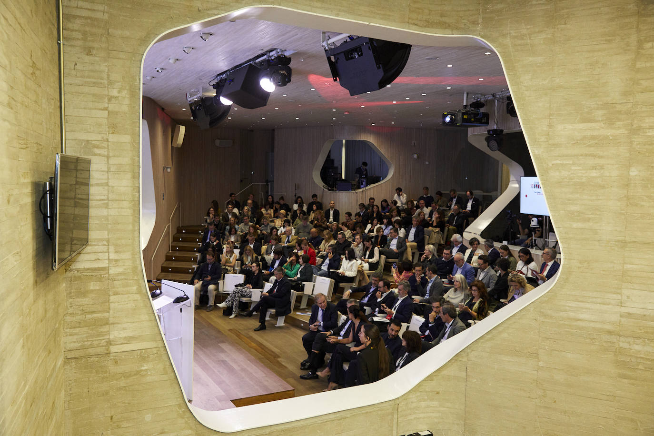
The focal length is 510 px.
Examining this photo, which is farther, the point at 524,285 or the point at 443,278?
the point at 443,278

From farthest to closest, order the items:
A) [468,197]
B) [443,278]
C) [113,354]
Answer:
1. [468,197]
2. [443,278]
3. [113,354]

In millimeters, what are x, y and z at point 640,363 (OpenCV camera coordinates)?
(2095, 975, 3381)

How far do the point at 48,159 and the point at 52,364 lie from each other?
105cm

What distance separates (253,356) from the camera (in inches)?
265

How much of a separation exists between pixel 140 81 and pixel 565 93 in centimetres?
278

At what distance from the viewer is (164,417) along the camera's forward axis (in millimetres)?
3117

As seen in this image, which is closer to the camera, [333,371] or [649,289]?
[649,289]

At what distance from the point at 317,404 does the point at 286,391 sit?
79.8 inches

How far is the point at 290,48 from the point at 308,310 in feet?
15.3

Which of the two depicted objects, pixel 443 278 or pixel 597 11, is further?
pixel 443 278

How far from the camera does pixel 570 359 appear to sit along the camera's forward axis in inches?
138

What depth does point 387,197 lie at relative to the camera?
14.9m

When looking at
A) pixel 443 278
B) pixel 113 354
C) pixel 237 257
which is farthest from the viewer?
pixel 237 257

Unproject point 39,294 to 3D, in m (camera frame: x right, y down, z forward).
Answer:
(-1.32, 0.35, 2.32)

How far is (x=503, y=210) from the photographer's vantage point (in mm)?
10703

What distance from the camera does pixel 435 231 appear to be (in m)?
10.3

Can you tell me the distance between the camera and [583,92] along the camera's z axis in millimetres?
3434

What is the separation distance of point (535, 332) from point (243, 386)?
3.40 m

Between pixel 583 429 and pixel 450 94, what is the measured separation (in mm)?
6518

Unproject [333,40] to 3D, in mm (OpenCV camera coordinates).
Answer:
(69, -1778, 5059)

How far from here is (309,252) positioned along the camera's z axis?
30.4ft

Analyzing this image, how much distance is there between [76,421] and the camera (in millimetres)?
2902
